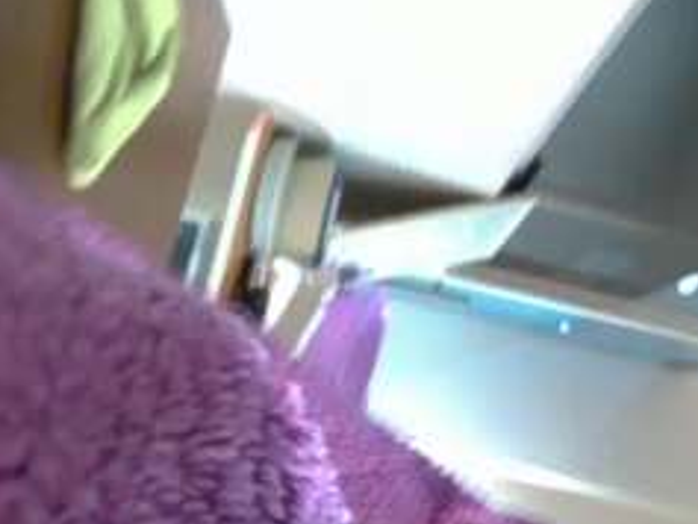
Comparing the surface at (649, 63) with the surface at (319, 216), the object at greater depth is the surface at (649, 63).
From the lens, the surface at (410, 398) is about 3.37 m away.
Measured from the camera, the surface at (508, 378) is 3.36 m away.
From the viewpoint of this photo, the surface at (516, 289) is 2.43 m away.
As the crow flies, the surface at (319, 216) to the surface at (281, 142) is 0.12 m.
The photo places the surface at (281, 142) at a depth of 1.39 m.
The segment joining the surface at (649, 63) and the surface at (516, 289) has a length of 0.68 m.
